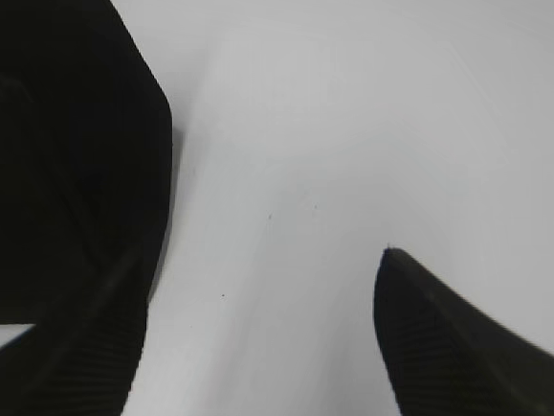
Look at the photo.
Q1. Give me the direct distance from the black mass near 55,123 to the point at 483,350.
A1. 0.17 meters

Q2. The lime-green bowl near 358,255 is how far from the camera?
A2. I don't see any lime-green bowl in this image.

